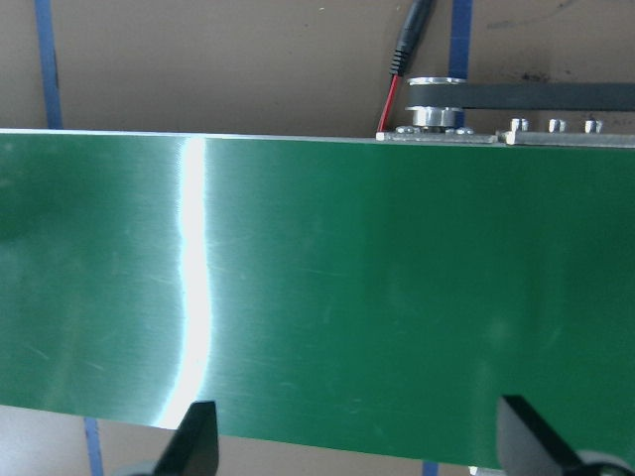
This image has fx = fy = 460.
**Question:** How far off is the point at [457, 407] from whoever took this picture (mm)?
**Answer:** about 215 mm

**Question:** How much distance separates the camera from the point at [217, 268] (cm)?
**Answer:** about 22.5 cm

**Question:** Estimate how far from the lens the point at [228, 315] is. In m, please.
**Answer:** about 0.229 m

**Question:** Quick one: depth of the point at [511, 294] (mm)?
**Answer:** about 200 mm

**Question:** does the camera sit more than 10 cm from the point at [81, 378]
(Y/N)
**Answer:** Y

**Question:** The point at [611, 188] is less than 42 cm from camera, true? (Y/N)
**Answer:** Y

